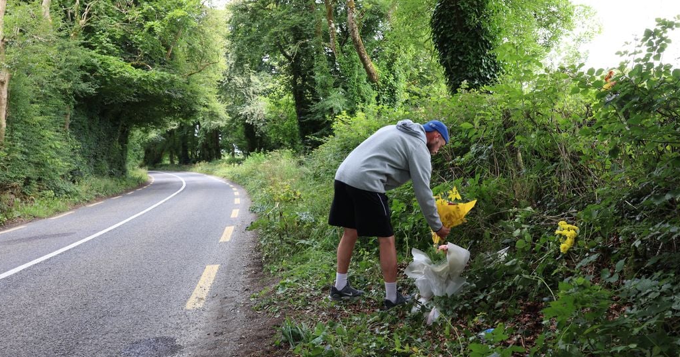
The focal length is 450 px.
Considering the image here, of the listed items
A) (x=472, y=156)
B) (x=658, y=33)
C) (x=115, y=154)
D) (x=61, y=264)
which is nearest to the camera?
(x=658, y=33)

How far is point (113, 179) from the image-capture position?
22.0 metres

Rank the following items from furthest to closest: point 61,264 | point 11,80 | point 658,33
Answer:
point 11,80
point 61,264
point 658,33

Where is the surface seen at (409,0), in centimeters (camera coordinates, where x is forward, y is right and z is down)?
(1357, 206, -532)

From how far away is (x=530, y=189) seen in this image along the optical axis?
422 cm

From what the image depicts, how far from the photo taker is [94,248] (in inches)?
293

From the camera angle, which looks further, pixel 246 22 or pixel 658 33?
pixel 246 22

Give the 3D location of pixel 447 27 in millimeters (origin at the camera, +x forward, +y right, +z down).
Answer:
(9274, 2187, -3080)

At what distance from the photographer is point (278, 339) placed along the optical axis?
352 cm

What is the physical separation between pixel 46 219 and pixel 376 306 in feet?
36.9

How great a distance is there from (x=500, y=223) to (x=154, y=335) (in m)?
3.18

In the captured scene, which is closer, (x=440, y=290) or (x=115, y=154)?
(x=440, y=290)

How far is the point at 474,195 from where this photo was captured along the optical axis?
4.36 meters

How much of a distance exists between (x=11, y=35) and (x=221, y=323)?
1327cm

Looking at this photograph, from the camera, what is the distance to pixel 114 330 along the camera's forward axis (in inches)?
154

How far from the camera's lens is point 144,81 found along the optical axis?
2022cm

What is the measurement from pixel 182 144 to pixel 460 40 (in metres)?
50.9

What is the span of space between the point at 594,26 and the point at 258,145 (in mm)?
28674

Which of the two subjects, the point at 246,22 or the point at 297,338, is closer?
the point at 297,338

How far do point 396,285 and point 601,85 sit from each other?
82.5 inches

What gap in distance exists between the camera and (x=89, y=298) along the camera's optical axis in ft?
15.8

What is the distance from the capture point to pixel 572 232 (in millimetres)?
3124

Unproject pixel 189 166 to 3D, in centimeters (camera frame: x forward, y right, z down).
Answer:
(5191, -1784, -140)
